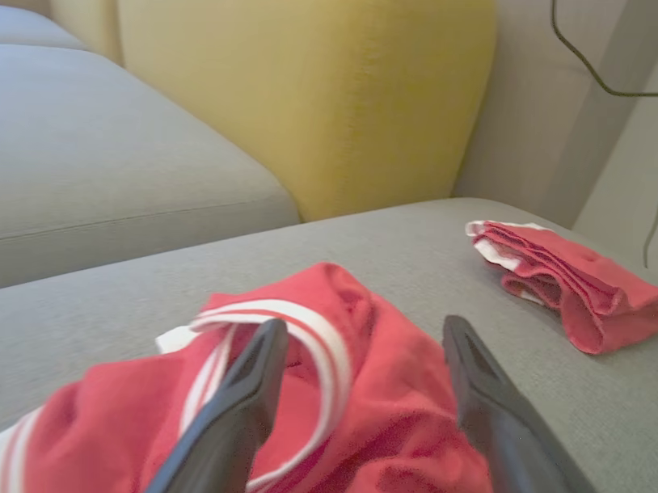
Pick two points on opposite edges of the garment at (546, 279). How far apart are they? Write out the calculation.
Real span ≈ 17.0 cm
Endpoints: (473, 242), (654, 334)
Apparent span = sqrt((654 - 473)^2 + (334 - 242)^2) = 203 px
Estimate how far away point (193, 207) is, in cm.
49.7
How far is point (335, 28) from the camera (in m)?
0.502
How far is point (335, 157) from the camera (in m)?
0.575
